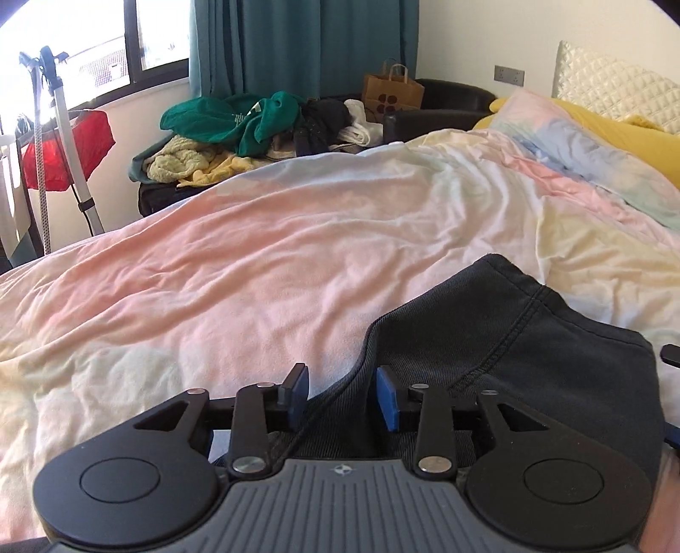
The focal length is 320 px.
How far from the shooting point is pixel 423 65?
1502 millimetres

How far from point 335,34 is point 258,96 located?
0.570 m

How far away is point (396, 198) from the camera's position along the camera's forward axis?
35.4 cm

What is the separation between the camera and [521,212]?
0.346 m

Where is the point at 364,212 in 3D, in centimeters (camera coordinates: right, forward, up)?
(2.1, 32.6, 8.9)

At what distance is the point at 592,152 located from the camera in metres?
0.546

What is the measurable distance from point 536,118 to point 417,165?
58.8 centimetres

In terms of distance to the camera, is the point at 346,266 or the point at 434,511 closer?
the point at 434,511

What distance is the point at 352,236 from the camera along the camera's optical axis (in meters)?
0.286

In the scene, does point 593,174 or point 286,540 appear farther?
point 593,174

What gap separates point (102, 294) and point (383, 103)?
1.461 metres

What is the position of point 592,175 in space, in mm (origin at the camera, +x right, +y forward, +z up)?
(573, 526, 281)

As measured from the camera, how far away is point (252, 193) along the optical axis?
13.70 inches

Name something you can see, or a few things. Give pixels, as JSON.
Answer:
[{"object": "pastel duvet", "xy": [276, 264]}]

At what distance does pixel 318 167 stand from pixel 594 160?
67.9 centimetres

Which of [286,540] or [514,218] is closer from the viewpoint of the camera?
[286,540]

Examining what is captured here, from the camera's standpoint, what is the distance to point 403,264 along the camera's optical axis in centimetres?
26.2

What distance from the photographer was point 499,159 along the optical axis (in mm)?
498
